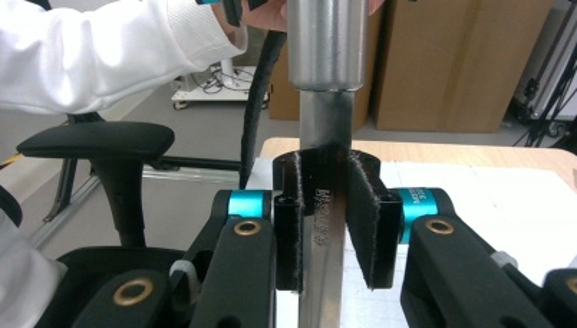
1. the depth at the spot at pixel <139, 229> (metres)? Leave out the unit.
0.67
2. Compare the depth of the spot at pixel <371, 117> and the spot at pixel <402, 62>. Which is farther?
spot at pixel <371, 117>
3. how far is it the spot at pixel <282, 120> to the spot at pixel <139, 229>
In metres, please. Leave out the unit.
1.61
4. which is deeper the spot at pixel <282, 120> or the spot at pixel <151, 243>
spot at pixel <282, 120>
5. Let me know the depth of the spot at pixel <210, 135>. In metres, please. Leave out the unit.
2.00
